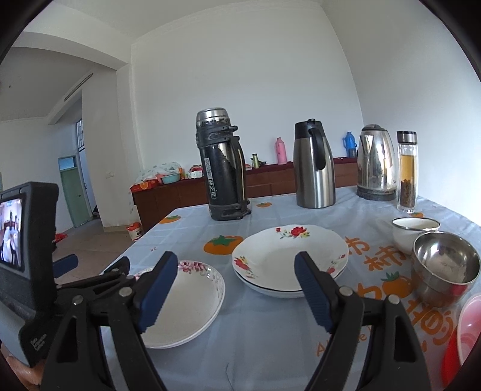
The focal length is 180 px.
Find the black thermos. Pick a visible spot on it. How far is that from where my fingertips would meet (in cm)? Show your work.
Where the fingertips would meet: pixel (236, 256), depth: about 12.9 cm
Black thermos: pixel (222, 168), depth: about 50.8 cm
Ahead = object depth - fingertip depth = 50.8 - 12.9 = 37.9 cm
Right of the fingertips: about -3.5 cm
Down from the fingertips: about -13.9 cm
Straight-line distance = sqrt(ahead^2 + right^2 + down^2) = sqrt(37.9^2 + (-3.5)^2 + (-13.9)^2) = 40.5 cm
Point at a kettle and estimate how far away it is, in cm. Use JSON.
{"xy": [376, 165], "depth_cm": 45.5}
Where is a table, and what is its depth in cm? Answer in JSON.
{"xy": [258, 331], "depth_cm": 17.0}
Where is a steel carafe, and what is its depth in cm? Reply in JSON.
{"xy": [313, 168], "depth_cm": 48.6}
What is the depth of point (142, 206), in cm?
252.2
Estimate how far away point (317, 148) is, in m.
0.420
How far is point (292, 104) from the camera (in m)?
2.215
